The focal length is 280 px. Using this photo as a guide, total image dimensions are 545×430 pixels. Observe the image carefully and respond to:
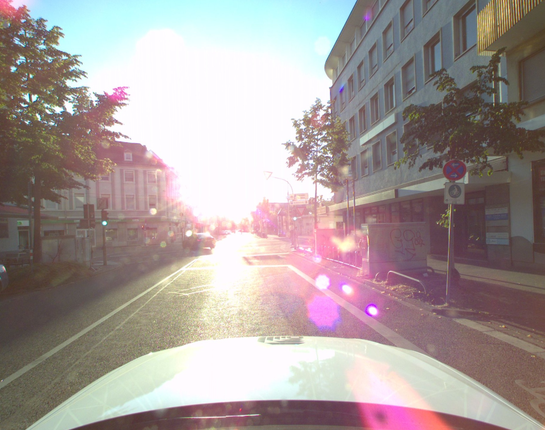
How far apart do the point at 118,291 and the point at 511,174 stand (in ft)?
41.6

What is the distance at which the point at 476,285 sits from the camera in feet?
21.6

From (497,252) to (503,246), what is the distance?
32cm

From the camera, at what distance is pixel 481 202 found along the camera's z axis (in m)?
11.4

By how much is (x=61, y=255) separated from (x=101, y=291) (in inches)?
234

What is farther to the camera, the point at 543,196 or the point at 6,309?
the point at 543,196

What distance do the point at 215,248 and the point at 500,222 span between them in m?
19.6

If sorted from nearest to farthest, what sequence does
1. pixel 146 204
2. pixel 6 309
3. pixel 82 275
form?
pixel 6 309, pixel 82 275, pixel 146 204

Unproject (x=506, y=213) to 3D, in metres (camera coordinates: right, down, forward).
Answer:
(7.84, -0.05, 9.38)

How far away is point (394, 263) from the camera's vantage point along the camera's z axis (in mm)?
8843

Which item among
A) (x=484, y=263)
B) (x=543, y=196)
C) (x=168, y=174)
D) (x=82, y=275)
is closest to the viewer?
(x=543, y=196)

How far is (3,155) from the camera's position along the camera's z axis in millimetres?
9532

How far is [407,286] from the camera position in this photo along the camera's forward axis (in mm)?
6613

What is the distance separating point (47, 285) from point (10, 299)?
1609mm

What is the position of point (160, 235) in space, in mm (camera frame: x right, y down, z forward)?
(-16235, 3081, 41092)

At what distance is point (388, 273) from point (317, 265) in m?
3.91

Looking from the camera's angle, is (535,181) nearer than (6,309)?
No

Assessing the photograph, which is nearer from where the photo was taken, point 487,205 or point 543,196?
point 543,196

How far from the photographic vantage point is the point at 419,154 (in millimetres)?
6819

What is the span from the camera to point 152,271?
11972 mm

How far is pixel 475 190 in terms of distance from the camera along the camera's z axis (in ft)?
38.4

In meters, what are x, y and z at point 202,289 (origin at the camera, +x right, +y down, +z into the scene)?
(-1.87, 1.96, 7.47)

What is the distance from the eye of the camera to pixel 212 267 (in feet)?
40.0
